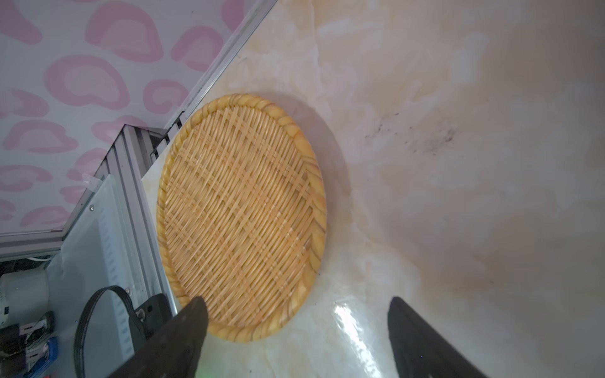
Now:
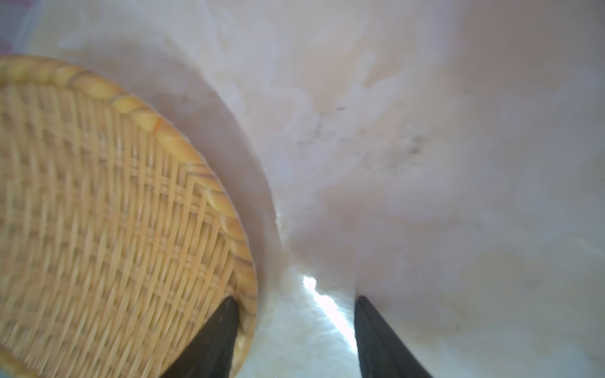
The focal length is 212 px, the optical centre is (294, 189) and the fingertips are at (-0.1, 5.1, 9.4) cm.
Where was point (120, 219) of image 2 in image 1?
[253, 188]
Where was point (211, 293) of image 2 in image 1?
[290, 251]
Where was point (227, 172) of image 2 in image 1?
[317, 156]
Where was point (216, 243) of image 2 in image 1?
[306, 212]
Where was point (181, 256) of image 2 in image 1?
[279, 220]
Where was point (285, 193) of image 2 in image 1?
[353, 169]
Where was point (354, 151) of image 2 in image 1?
[404, 140]
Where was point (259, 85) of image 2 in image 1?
[343, 102]
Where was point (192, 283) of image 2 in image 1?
[279, 241]
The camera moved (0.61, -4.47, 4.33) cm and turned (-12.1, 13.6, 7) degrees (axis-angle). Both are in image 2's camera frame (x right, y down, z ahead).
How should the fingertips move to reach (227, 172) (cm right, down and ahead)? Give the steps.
Same point in image 1: (317, 156)
Lens distortion: small
Corrected for the turn = (317, 156) rotated by (12.1, -13.6, -7) degrees = (259, 108)
Disparity in y = 108 - 172 = -64 px
Pixels from centre = 108 - 189 = -81 px
Depth = (focal length · move down - pixels from centre · move ahead) / disparity = (212 · (-4.47) - (-81) · 4.33) / (-64) = (-947.64 - (-350.73)) / (-64) = -596.91 / (-64) = 9.3 cm
Right of the camera = (x - centre x) · depth / focal length = (227 - 294) · 9.3 / 212 = -2.9 cm
Down from the camera = (y - centre y) · depth / focal length = (172 - 189) · 9.3 / 212 = -0.7 cm
From the fingertips = (right, down, depth) - fingertips = (-2.9, -0.7, 9.3) - (-0.1, 5.1, 9.4) = (-2.8, -5.8, -0.1) cm
Between the fingers? no
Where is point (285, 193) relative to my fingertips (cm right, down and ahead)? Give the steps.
Same point in image 1: (353, 169)
Lens distortion: small
Corrected for the turn = (353, 169) rotated by (12.1, -13.6, -7) degrees = (297, 120)
Disparity in y = 120 - 193 = -73 px
Pixels from centre = 120 - 189 = -69 px
Depth = (focal length · move down - pixels from centre · move ahead) / disparity = (212 · (-4.47) - (-69) · 4.33) / (-73) = (-947.64 - (-298.77)) / (-73) = -648.87 / (-73) = 8.9 cm
Right of the camera = (x - centre x) · depth / focal length = (285 - 294) · 8.9 / 212 = -0.4 cm
Down from the camera = (y - centre y) · depth / focal length = (193 - 189) · 8.9 / 212 = 0.2 cm
From the fingertips = (right, down, depth) - fingertips = (-0.4, 0.2, 8.9) - (-0.1, 5.1, 9.4) = (-0.3, -4.9, -0.5) cm
Between the fingers? no
